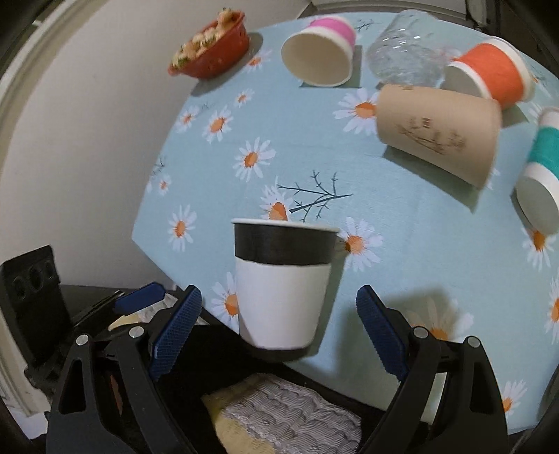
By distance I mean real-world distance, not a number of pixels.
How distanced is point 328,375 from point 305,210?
0.145 m

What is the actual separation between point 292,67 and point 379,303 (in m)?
0.238

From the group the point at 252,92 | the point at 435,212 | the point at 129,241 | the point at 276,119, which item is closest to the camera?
the point at 435,212

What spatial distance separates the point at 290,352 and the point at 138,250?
67.7 centimetres

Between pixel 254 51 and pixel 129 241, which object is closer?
pixel 254 51

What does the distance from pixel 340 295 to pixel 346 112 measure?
0.170 m

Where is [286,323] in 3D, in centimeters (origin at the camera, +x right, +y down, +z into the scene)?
(0.6, 5.6, 12.3)

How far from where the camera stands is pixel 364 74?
6.90 inches

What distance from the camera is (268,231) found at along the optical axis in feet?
0.381

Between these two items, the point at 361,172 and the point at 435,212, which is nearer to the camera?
the point at 435,212

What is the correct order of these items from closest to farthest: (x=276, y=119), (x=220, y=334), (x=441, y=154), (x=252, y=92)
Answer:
(x=441, y=154)
(x=276, y=119)
(x=252, y=92)
(x=220, y=334)

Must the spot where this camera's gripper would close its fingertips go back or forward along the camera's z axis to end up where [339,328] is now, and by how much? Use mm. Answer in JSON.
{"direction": "forward", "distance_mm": 22}

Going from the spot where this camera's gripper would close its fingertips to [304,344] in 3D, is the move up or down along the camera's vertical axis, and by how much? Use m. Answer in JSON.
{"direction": "down", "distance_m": 0.040}

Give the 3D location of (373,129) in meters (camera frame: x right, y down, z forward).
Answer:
(0.088, -0.093, 0.165)

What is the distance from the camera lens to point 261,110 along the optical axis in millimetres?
236

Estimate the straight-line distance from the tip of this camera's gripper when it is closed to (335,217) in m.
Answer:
0.079

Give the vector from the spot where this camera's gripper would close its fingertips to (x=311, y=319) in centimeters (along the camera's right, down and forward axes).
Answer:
(2.2, 2.1, 0.2)

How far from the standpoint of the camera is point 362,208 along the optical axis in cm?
16.0

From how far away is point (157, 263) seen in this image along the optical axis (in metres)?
0.288

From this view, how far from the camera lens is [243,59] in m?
0.291

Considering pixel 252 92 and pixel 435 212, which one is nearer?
pixel 435 212

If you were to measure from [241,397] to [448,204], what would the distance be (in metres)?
0.453

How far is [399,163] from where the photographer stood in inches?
5.89

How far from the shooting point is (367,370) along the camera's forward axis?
13.2 centimetres

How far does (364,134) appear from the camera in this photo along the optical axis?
0.553ft

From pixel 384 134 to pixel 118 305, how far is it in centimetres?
26.9

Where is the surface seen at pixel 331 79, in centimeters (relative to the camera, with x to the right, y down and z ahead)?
(5.9, -16.5, 18.4)
